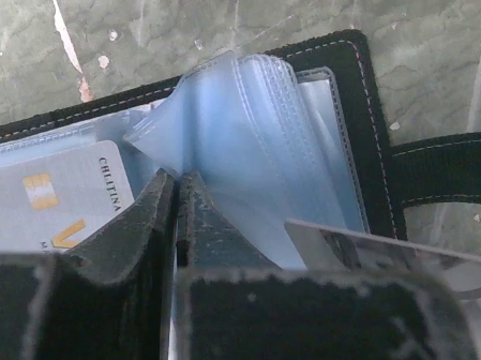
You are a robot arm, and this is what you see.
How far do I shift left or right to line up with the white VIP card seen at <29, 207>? It's 4.7 cm to the left.
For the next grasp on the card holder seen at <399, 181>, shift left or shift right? My answer: right.
